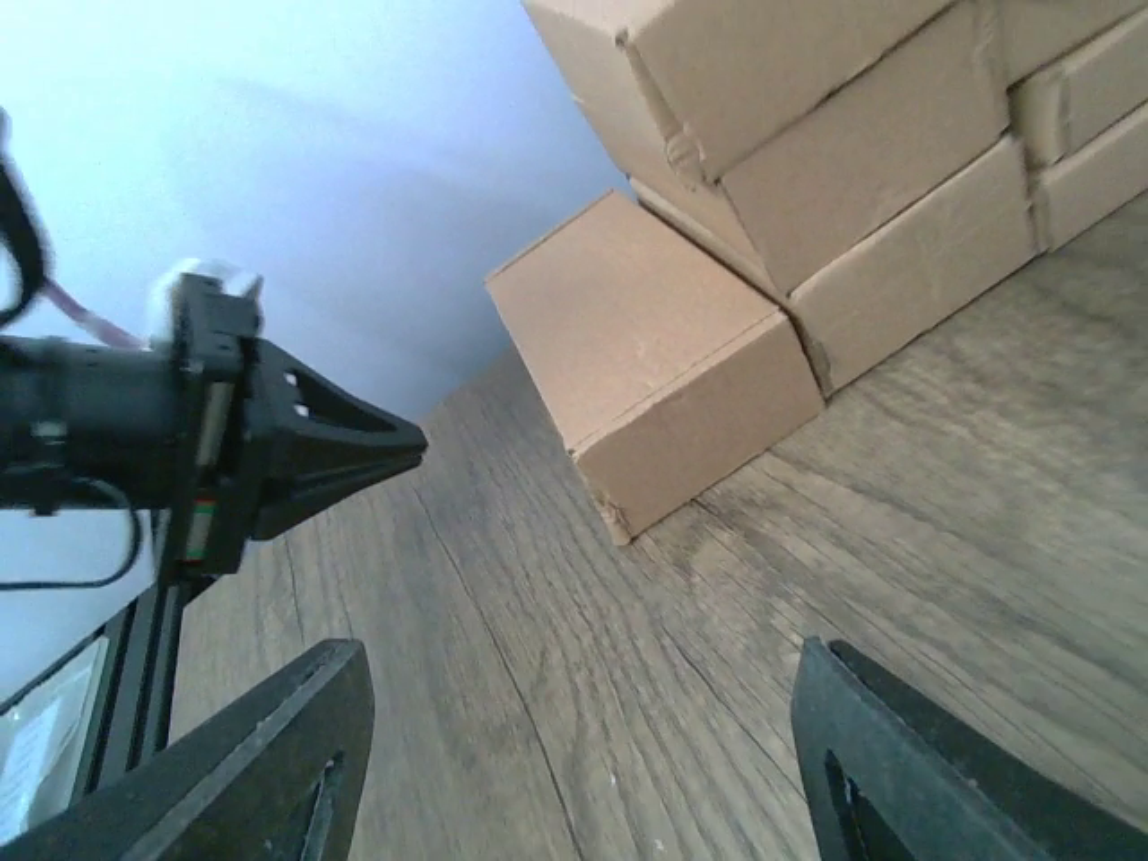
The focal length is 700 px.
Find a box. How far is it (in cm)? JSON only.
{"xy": [671, 372], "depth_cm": 25.2}
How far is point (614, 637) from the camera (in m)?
0.253
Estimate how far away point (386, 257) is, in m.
0.448
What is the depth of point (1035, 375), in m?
0.233
